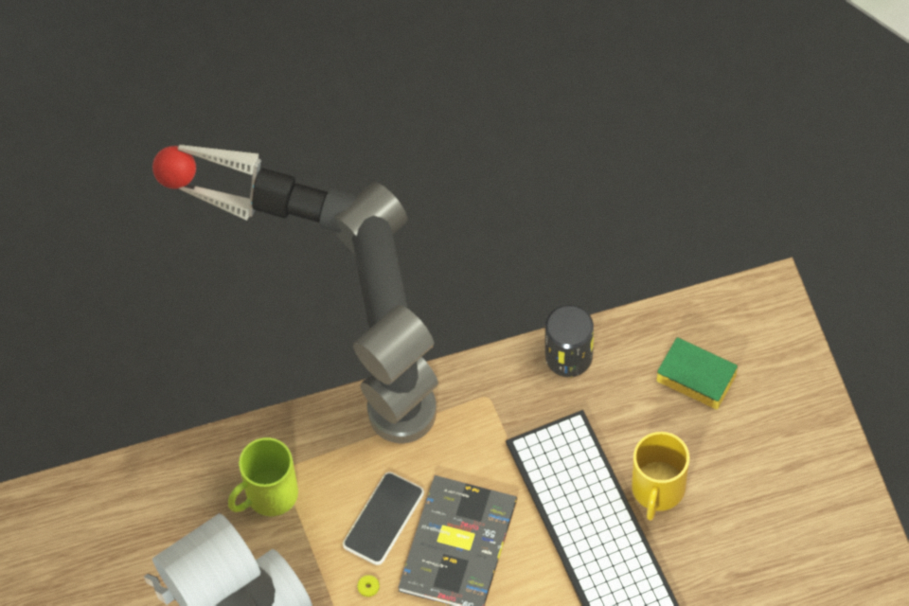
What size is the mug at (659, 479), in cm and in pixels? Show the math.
Physical size ≈ 12.3 cm
Endpoints: (657, 510), (663, 432)
Size in pixels = √((663 − 657)² + (510 − 432)²) = 78 px
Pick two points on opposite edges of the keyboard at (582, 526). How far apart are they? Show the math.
Physical size ≈ 13.0 cm
Endpoints: (552, 542), (629, 504)
Size in pixels = √((629 − 552)² + (542 − 504)²) = 86 px
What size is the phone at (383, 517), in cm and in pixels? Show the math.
Physical size ≈ 13.8 cm
Endpoints: (360, 556), (406, 480)
Size in pixels = √((406 − 360)² + (556 − 480)²) = 89 px
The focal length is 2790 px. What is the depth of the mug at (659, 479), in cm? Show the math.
Distance from the camera = focal length × physical size ÷ size in pixels = 2790 × 12.3 ÷ 78 = 440.0 cm
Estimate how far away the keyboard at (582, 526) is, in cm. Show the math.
Distance from the camera = focal length × physical size ÷ size in pixels = 2790 × 13.0 ÷ 86 = 421.7 cm
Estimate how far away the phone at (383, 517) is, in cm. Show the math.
Distance from the camera = focal length × physical size ÷ size in pixels = 2790 × 13.8 ÷ 89 = 432.6 cm
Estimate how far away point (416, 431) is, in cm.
425.6
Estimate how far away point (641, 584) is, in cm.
414.8
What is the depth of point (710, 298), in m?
4.382
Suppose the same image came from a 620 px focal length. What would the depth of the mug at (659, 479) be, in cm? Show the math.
Distance from the camera = focal length × physical size ÷ size in pixels = 620 × 12.3 ÷ 78 = 97.8 cm
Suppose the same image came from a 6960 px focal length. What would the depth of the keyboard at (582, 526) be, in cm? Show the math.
Distance from the camera = focal length × physical size ÷ size in pixels = 6960 × 13.0 ÷ 86 = 1052.1 cm
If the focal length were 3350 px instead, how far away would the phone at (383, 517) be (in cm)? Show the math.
Distance from the camera = focal length × physical size ÷ size in pixels = 3350 × 13.8 ÷ 89 = 519.4 cm
